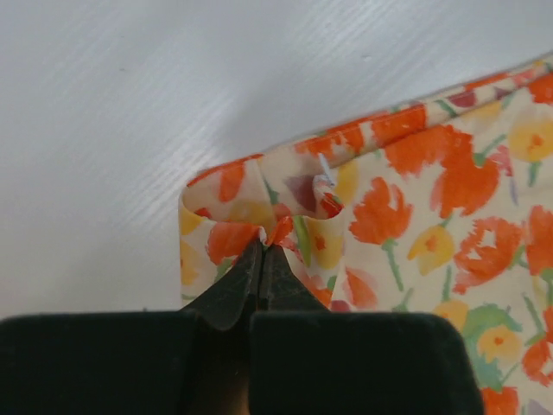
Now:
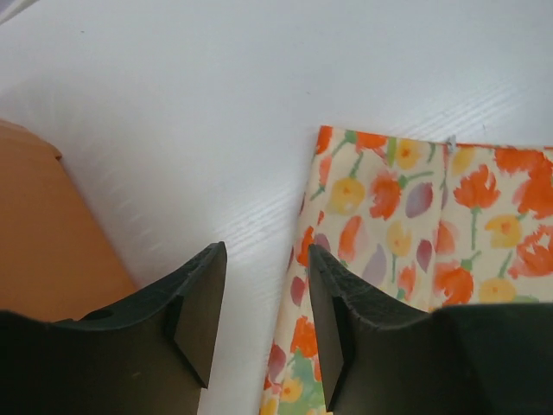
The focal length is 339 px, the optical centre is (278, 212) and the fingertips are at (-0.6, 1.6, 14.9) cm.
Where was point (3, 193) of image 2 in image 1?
out of view
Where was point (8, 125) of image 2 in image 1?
out of view
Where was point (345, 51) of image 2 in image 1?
out of view
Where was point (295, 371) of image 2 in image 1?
out of view
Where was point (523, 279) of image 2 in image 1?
[473, 290]
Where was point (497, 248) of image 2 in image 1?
[429, 272]
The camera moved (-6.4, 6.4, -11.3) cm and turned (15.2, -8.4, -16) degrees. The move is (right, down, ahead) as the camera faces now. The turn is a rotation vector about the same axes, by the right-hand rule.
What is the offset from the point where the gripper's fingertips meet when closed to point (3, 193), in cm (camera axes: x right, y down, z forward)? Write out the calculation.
Same point in image 1: out of view, so can't triangulate
Depth ≈ 21.6 cm
Right of the camera ≈ -17.8 cm
Down from the camera ≈ -1.2 cm
Offset = (right, down, depth) − fingertips = (-17.8, -1.2, 21.6) − (-0.6, 1.6, 14.9) = (-17.2, -2.8, 6.7) cm
Is that point where the fingertips would close? no
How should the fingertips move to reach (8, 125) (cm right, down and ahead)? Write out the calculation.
Same point in image 1: out of view, so can't triangulate
Depth ≈ 27.1 cm
Right of the camera ≈ -21.9 cm
Down from the camera ≈ -7.0 cm
Offset = (right, down, depth) − fingertips = (-21.9, -7.0, 27.1) − (-0.6, 1.6, 14.9) = (-21.3, -8.6, 12.2) cm
Is that point where the fingertips would close? no
